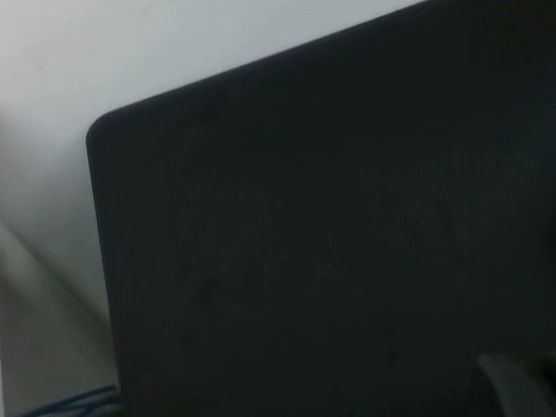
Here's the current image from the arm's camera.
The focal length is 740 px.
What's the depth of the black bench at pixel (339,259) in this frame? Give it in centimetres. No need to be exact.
60cm

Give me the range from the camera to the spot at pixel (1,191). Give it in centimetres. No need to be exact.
79cm

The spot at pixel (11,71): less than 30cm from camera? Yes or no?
No

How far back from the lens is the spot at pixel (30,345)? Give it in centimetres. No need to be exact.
102cm

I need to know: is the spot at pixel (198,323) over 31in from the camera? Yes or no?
No

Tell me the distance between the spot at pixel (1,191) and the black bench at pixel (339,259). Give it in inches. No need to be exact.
16in

